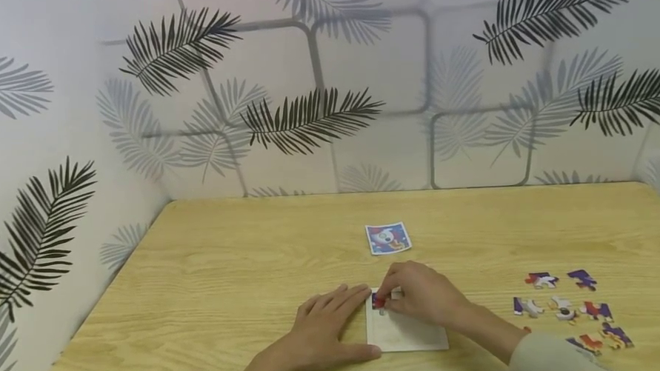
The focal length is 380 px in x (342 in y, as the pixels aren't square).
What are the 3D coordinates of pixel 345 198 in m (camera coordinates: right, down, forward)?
(0.034, 0.030, 0.808)

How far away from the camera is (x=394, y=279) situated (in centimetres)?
55.0

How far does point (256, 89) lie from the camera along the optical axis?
68.1 cm

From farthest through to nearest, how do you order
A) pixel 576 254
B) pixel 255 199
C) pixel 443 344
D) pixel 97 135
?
1. pixel 255 199
2. pixel 97 135
3. pixel 576 254
4. pixel 443 344

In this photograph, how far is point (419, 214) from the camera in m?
0.747

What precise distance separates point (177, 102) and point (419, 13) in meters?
0.462

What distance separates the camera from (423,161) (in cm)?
75.4

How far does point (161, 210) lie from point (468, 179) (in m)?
0.650

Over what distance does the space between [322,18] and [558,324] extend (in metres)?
0.607

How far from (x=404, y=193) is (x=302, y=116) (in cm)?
27.5

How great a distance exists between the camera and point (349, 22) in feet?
1.956

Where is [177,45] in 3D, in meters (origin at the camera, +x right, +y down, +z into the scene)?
(-0.254, -0.258, 0.638)

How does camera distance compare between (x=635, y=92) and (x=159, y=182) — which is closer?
(x=635, y=92)

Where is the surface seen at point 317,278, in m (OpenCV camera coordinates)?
(-0.019, 0.168, 0.644)

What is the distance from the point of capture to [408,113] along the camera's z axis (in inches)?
27.22

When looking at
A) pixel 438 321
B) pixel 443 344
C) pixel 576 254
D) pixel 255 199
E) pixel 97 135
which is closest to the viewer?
pixel 438 321

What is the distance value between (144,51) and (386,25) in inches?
16.00

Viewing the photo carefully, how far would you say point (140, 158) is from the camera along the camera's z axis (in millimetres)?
782

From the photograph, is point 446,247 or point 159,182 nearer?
point 446,247

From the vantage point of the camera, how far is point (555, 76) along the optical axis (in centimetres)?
61.0

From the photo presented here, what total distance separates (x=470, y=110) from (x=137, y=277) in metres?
0.674

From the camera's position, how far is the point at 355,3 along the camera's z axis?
1.877ft

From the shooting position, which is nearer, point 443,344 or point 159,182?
point 443,344
